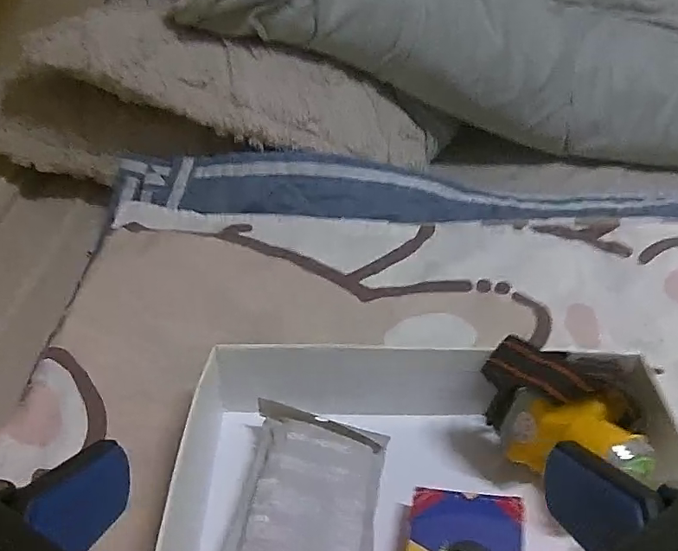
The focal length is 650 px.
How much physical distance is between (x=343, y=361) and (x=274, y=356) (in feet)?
0.133

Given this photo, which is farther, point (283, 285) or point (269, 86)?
point (269, 86)

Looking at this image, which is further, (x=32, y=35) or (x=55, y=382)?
(x=32, y=35)

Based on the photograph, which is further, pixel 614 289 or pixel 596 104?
pixel 596 104

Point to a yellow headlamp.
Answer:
[572, 427]

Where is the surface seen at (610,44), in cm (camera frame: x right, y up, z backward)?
(30.5, 26.2, -65.1)

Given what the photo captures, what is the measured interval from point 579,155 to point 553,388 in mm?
418

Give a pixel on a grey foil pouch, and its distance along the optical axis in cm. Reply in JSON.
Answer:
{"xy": [304, 514], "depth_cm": 30.6}

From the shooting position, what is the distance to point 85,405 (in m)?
0.368

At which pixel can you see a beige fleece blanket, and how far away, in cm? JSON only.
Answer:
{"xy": [201, 99], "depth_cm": 54.8}

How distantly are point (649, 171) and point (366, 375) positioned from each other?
46.3cm

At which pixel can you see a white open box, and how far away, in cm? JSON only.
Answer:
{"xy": [201, 419], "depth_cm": 34.5}

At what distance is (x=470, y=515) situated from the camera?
0.305m

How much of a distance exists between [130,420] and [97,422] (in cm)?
2.1

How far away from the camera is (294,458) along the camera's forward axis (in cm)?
33.7

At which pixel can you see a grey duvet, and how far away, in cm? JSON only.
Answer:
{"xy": [598, 47], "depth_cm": 64.7}

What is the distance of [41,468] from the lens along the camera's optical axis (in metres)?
0.326

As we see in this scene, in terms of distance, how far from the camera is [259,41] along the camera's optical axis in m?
0.572

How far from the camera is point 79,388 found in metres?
0.373

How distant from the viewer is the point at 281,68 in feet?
1.866

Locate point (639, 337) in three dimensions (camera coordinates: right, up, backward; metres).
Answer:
(0.219, -0.044, -0.433)

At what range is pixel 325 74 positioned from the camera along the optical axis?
58.6 centimetres
